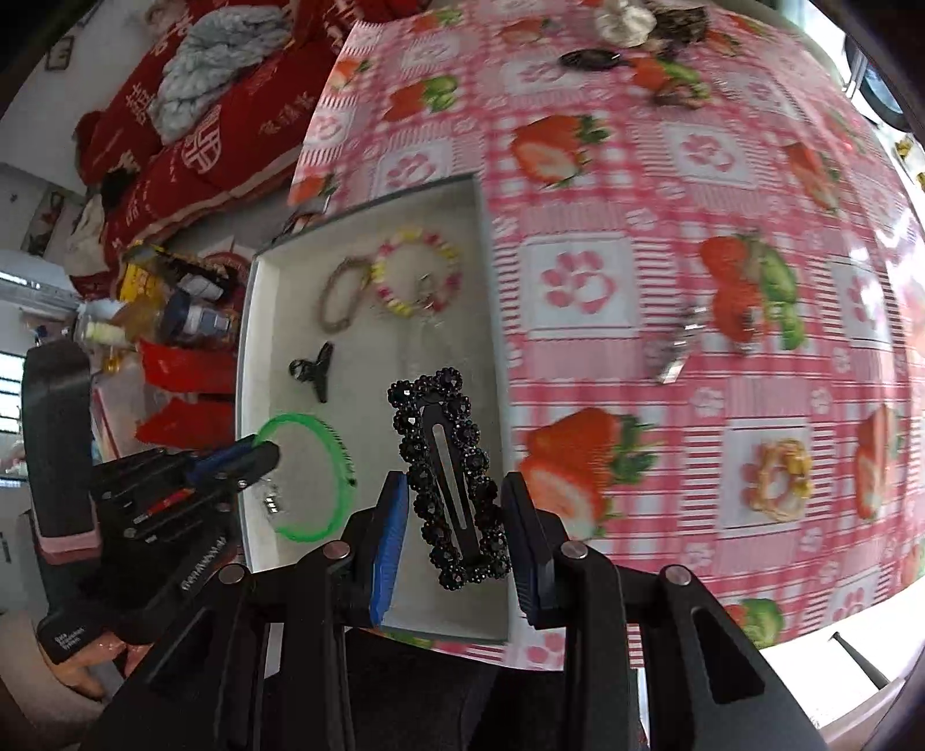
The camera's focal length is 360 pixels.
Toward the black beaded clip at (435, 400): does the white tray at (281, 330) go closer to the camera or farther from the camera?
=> Closer
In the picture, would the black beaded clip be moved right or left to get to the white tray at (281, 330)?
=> Left
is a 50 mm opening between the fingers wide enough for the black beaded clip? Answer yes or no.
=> Yes
